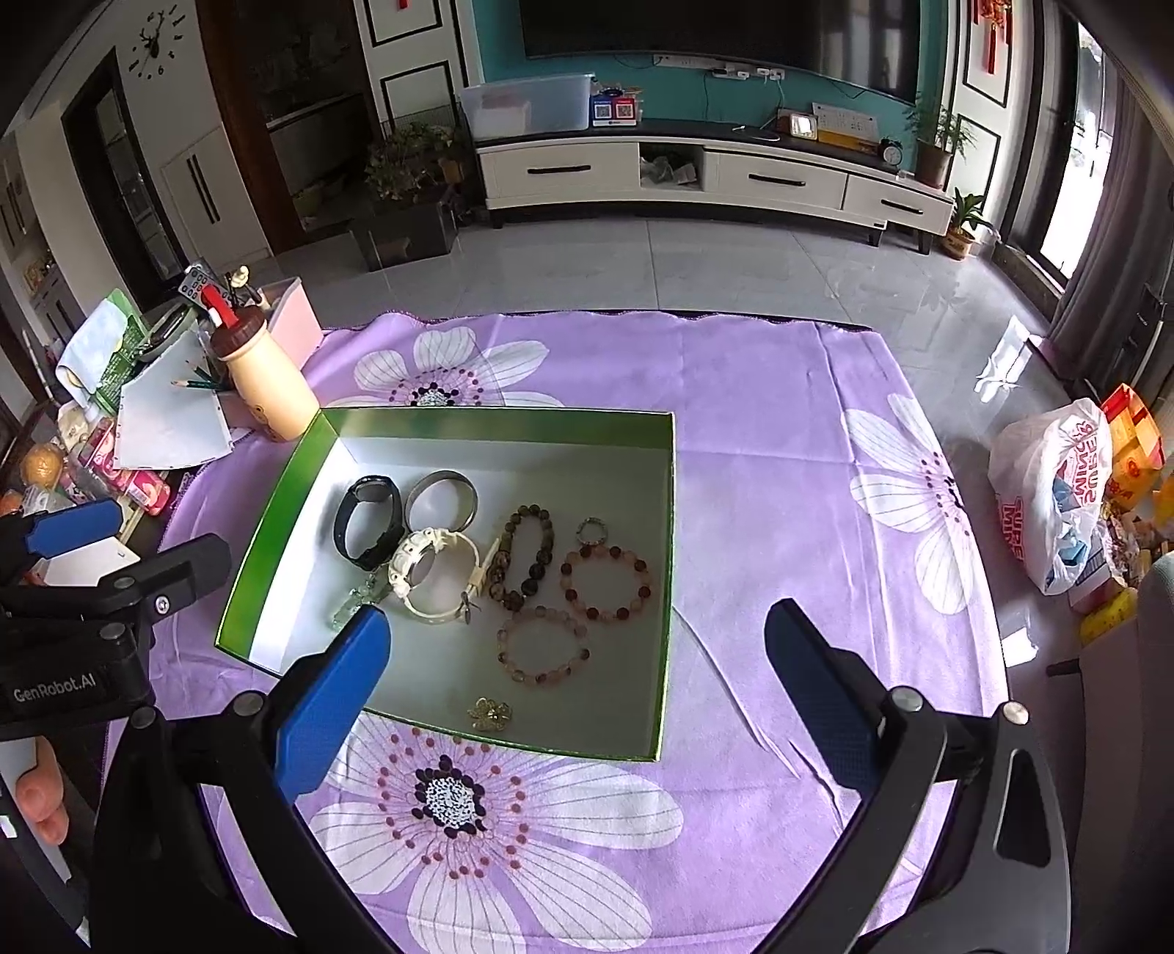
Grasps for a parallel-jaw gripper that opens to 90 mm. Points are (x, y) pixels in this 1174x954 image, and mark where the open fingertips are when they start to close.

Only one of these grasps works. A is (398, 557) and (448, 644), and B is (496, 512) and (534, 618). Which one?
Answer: A

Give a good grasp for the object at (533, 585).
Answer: [[394, 598], [470, 531]]

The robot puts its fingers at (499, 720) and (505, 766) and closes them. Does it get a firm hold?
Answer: Yes

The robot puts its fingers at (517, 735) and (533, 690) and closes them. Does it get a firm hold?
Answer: No

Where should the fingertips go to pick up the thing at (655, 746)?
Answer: [[499, 717], [502, 768]]

